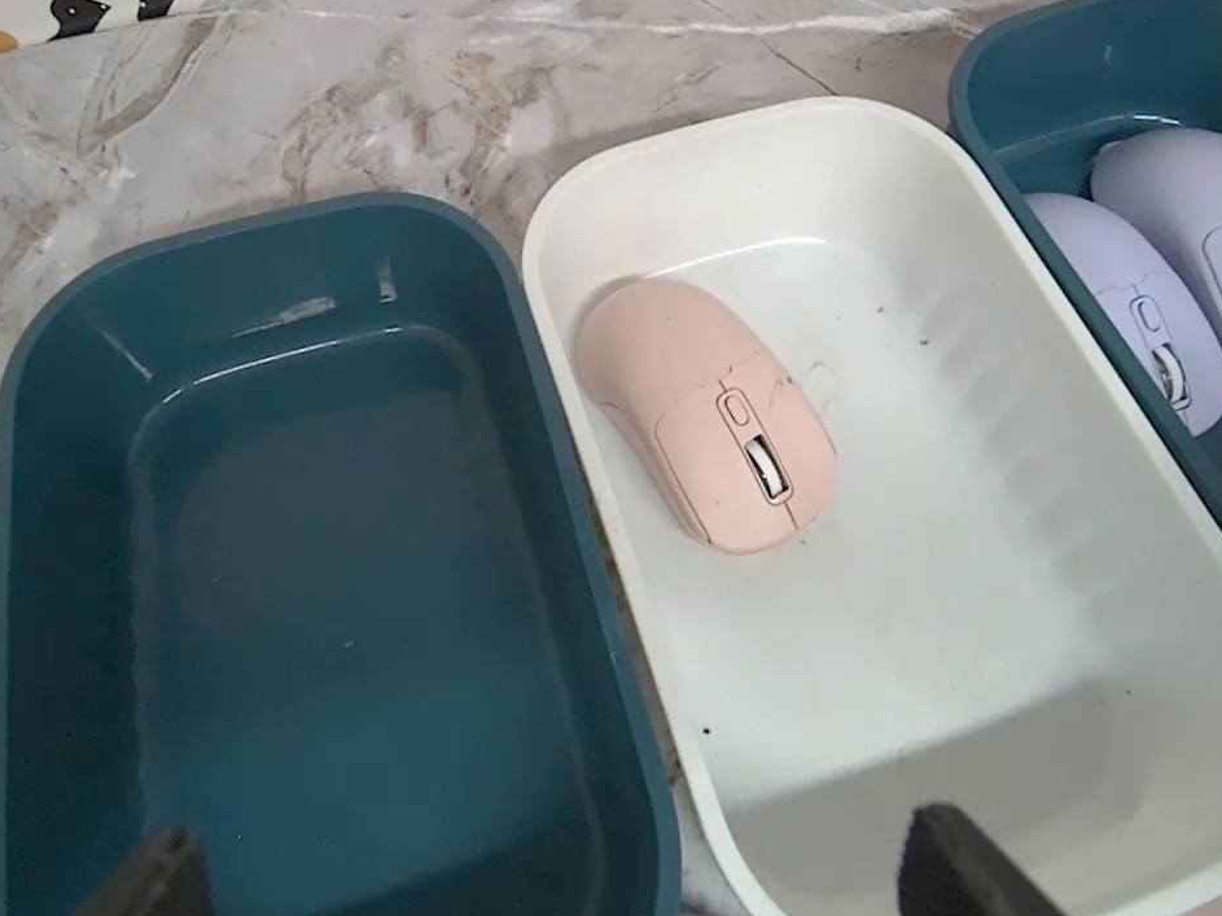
The real width of the boxed pink mouse is roughly 0.06 meters.
Measured along its longest side, the boxed pink mouse is about 0.11 meters.
